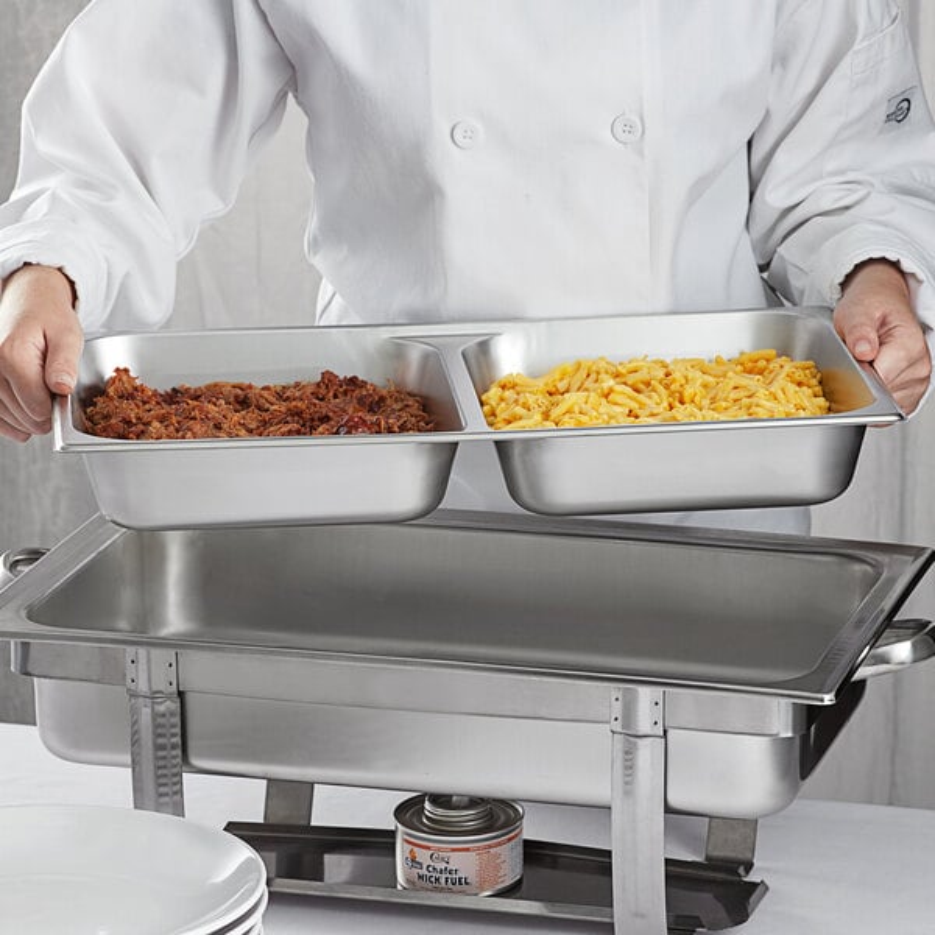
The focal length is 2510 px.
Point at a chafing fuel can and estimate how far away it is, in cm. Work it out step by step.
Pixel: (458, 843)
Opposite edges: (396, 840), (521, 848)
Size in the image = √((521 - 396)² + (848 - 840)²) = 125 px
Real size ≈ 7.9 cm
Distance from the camera = focal length · real size / size in the image = 2510 · 7.9 / 125 = 158.6 cm
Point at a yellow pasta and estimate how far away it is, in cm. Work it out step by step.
Pixel: (658, 393)
Opposite edges: (480, 399), (820, 384)
Size in the image = √((820 - 480)² + (399 - 384)²) = 340 px
Real size ≈ 22.4 cm
Distance from the camera = focal length · real size / size in the image = 2510 · 22.4 / 340 = 165.4 cm
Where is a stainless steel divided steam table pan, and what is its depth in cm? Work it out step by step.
Pixel: (460, 421)
Opposite edges: (55, 433), (896, 409)
Size in the image = √((896 - 55)² + (433 - 409)²) = 841 px
Real size ≈ 52.6 cm
Distance from the camera = focal length · real size / size in the image = 2510 · 52.6 / 841 = 157.0 cm
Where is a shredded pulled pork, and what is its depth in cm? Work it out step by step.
Pixel: (253, 409)
Opposite edges: (84, 412), (424, 409)
Size in the image = √((424 - 84)² + (412 - 409)²) = 340 px
Real size ≈ 22.4 cm
Distance from the camera = focal length · real size / size in the image = 2510 · 22.4 / 340 = 165.4 cm
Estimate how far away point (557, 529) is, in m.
1.787
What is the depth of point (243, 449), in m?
1.516
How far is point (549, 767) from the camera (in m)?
1.510
